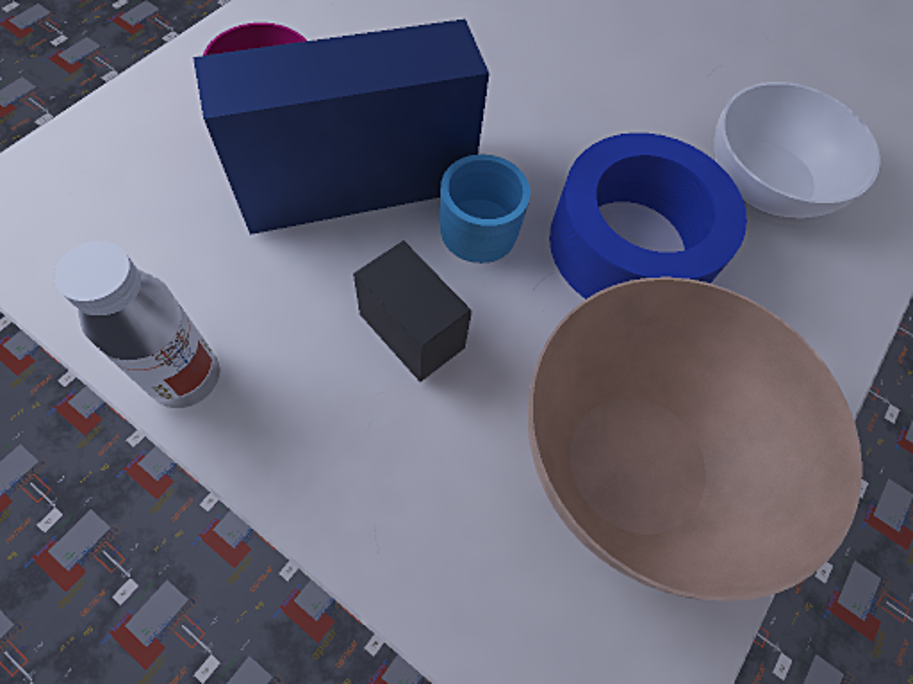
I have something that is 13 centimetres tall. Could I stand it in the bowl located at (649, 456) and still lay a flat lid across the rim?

No.

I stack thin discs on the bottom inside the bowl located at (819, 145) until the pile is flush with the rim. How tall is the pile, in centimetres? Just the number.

4

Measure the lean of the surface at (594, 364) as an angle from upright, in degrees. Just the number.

32

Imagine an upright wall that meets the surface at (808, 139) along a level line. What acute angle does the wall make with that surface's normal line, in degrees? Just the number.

48

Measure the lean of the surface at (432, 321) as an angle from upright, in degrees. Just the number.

90

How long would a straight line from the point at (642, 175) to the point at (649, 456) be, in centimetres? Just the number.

19

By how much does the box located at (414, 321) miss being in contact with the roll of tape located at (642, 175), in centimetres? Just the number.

9

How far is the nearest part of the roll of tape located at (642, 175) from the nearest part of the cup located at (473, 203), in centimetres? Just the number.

2

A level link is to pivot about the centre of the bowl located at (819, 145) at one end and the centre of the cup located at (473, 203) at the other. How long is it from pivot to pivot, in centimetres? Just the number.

23

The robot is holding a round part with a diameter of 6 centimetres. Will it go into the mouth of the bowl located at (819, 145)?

Yes.

